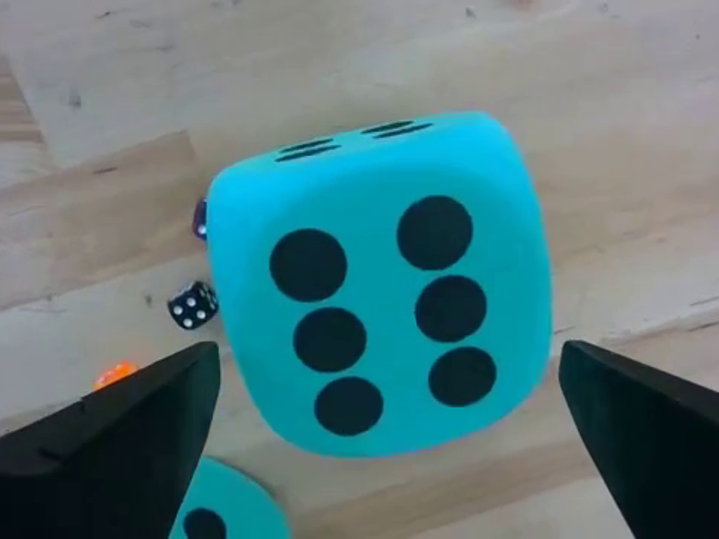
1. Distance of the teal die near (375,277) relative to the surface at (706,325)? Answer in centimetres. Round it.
Roughly 19 centimeters in a straight line.
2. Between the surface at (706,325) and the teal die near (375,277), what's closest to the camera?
That's the teal die near (375,277).
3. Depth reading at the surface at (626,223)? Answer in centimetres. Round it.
About 20 centimeters.
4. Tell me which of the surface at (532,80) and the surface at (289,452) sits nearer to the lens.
The surface at (532,80) is in front.
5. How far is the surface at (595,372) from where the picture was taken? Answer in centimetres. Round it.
About 9 centimeters from the camera.
